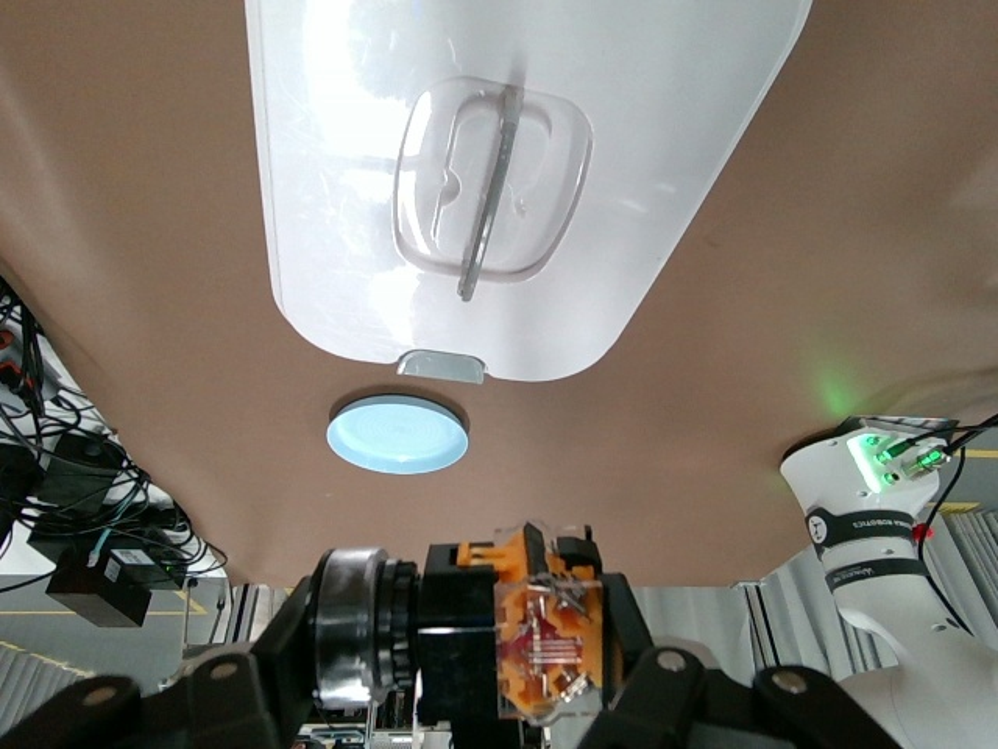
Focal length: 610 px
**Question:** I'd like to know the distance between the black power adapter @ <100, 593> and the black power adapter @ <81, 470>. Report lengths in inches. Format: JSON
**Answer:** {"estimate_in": 13.6}

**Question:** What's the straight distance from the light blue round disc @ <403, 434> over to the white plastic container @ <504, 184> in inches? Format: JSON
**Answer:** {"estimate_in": 21.4}

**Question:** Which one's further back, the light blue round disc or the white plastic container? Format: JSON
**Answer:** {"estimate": "light blue round disc"}

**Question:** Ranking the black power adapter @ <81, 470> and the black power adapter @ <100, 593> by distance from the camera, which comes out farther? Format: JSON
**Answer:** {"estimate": "black power adapter @ <100, 593>"}

